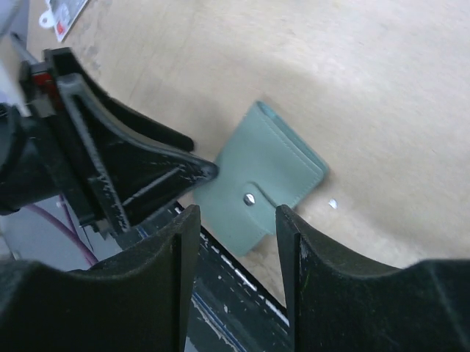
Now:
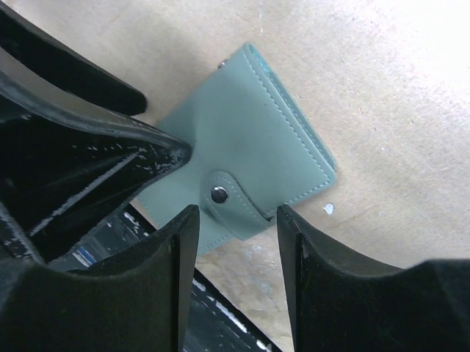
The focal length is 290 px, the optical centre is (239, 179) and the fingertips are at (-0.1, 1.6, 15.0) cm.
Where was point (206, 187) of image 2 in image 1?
[240, 196]
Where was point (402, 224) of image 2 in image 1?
[389, 205]
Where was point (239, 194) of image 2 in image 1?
[261, 198]
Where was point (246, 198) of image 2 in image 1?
[267, 200]
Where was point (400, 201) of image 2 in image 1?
[382, 187]
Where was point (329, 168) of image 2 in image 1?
[319, 170]
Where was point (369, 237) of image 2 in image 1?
[369, 221]
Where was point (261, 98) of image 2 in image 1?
[267, 130]
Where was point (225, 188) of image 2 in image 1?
[252, 194]
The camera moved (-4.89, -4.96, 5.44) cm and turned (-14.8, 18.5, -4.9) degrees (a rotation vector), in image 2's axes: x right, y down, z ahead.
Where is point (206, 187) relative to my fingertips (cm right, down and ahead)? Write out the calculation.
In image 1: (240, 196)
Lens distortion: small
Without the rotation = (240, 196) rotated by (14.8, -18.5, 4.9) degrees = (144, 114)
Disparity in y = 114 − 187 = -73 px
Pixels from centre = 114 − 179 = -65 px
Depth = (focal length × move down − pixels from centre × move ahead) ÷ disparity = (290 × (-4.96) − (-65) × 5.44) ÷ (-73) = (-1438.4 − (-353.6)) ÷ (-73) = -1084.8 ÷ (-73) = 14.9 cm
Right of the camera = (x − centre x) × depth ÷ focal length = (206 − 239) × 14.9 ÷ 290 = -1.7 cm
Down from the camera = (y − centre y) × depth ÷ focal length = (187 − 179) × 14.9 ÷ 290 = 0.4 cm
From the fingertips = (right, down, depth) − fingertips = (-1.7, 0.4, 14.9) − (-0.1, 1.6, 15.0) = (-1.6, -1.2, -0.1) cm
Between the fingers? maybe
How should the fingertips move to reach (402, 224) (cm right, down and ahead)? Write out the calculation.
In image 1: (389, 205)
Lens distortion: small
Without the rotation = (389, 205) rotated by (14.8, -18.5, 4.9) degrees = (285, 138)
Disparity in x = 285 − 402 = -117 px
Pixels from centre = 285 − 239 = 46 px
Depth = (focal length × move right − pixels from centre × move ahead) ÷ disparity = (290 × (-4.89) − 46 × 5.44) ÷ (-117) = (-1418.1 − 250.24) ÷ (-117) = -1668.34 ÷ (-117) = 14.3 cm
Right of the camera = (x − centre x) × depth ÷ focal length = (402 − 239) × 14.3 ÷ 290 = 8.0 cm
Down from the camera = (y − centre y) × depth ÷ focal length = (224 − 179) × 14.3 ÷ 290 = 2.2 cm
From the fingertips = (right, down, depth) − fingertips = (8.0, 2.2, 14.3) − (-0.1, 1.6, 15.0) = (8.1, 0.6, -0.7) cm
Between the fingers? no
